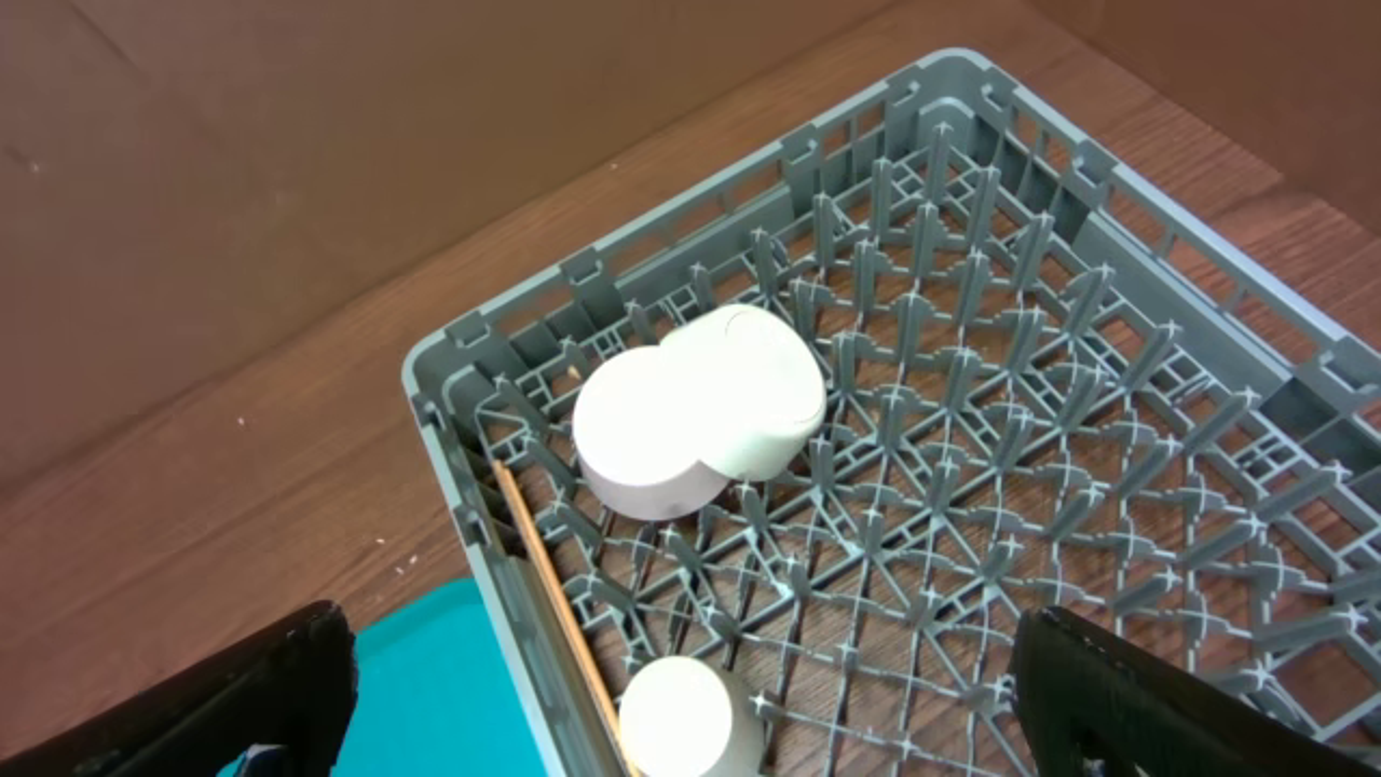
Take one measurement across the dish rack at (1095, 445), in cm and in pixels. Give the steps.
Real size ≈ 57.8 cm
Opposite edges: (415, 412), (1364, 412)
Apparent size = 1364 − 415 = 949 px
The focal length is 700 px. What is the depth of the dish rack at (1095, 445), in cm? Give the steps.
Depth = focal length × real size ÷ apparent size = 700 × 57.8 ÷ 949 = 42.6 cm
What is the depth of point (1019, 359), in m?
0.476
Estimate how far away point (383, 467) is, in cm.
58.7
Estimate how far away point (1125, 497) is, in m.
0.439
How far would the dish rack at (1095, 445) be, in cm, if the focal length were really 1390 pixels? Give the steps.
Depth = focal length × real size ÷ apparent size = 1390 × 57.8 ÷ 949 = 84.7 cm
